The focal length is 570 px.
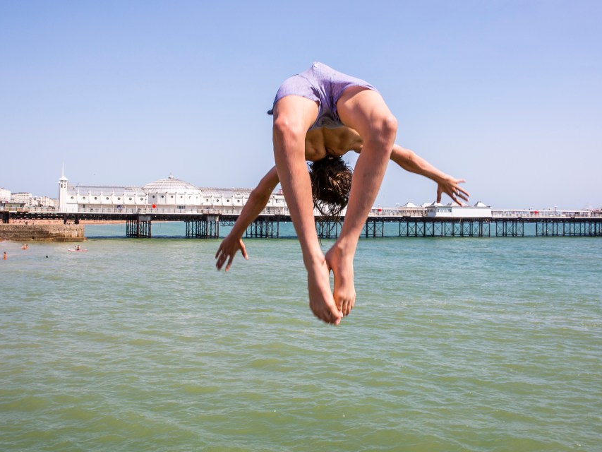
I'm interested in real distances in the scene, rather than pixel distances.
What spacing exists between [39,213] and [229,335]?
175 feet

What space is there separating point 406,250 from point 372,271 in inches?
836

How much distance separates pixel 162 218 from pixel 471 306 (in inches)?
2078

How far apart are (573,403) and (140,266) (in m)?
28.4

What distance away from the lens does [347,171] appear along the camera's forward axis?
2574 mm

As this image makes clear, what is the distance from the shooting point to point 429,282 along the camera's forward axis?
28.1 meters

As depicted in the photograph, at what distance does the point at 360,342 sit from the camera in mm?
14670

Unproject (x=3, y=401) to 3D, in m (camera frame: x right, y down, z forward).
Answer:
(-5.23, 3.09, 10.14)

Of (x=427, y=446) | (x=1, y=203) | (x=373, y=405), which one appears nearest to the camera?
(x=427, y=446)

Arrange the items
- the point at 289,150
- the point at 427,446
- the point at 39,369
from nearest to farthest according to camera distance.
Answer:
the point at 289,150 < the point at 427,446 < the point at 39,369

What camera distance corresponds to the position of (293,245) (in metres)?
57.6

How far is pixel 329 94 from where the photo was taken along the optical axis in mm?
2217

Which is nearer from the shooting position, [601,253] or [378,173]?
[378,173]

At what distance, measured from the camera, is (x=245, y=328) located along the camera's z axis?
16.4 metres

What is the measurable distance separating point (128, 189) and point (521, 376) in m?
66.7

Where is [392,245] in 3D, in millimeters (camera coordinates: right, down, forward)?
(9890, 2088, 60965)

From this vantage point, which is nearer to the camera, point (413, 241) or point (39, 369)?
point (39, 369)

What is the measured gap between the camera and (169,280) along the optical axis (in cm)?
2812

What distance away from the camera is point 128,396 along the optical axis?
1038 centimetres

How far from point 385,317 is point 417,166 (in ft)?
50.7

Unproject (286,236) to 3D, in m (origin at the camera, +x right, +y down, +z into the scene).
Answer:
(-1.97, 1.46, 76.01)

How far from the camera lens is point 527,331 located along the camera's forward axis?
16.1 m

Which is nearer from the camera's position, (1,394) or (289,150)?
(289,150)
